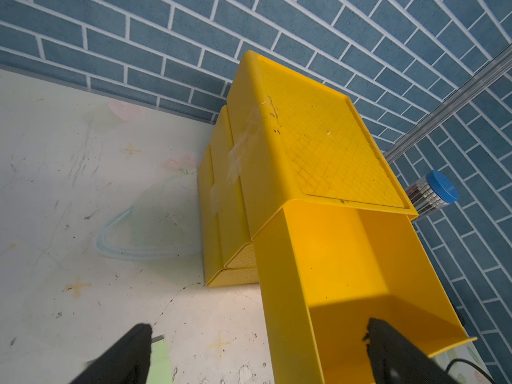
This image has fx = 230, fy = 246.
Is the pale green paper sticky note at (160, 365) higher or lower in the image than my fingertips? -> lower
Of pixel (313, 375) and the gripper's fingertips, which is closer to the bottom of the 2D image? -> pixel (313, 375)
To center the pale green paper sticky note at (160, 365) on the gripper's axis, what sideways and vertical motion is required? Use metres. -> left 0.115 m and down 0.192 m
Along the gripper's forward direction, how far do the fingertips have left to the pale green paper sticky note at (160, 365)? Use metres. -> 0.089 m
